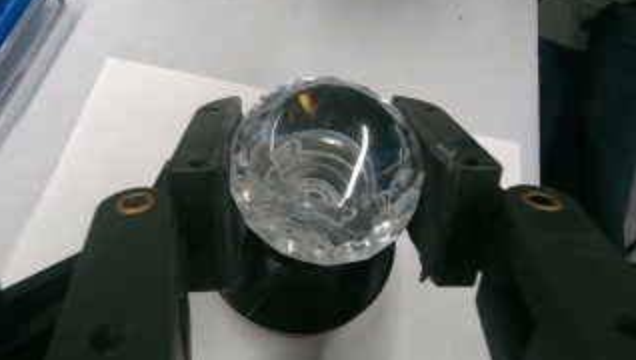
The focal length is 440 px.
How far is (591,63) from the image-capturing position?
24.1 centimetres

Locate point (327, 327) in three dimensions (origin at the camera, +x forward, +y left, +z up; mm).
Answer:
(114, -2, -38)

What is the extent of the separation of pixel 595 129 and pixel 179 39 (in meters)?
0.203

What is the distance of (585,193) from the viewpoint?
21.6 centimetres

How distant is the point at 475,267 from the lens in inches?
3.28

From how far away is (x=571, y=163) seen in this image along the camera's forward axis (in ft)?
0.760

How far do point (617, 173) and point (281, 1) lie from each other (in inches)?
6.87

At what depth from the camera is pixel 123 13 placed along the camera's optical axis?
0.157m

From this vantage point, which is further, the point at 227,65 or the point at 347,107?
the point at 227,65

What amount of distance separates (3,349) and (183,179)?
0.036 metres

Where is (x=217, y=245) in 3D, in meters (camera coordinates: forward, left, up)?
(0.081, 0.019, -0.012)

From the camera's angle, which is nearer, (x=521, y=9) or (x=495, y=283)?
(x=495, y=283)

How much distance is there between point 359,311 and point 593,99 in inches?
7.34

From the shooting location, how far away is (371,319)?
128 millimetres

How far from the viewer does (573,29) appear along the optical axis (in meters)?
1.161

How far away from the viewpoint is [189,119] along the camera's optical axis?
144mm

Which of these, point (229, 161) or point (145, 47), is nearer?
point (229, 161)
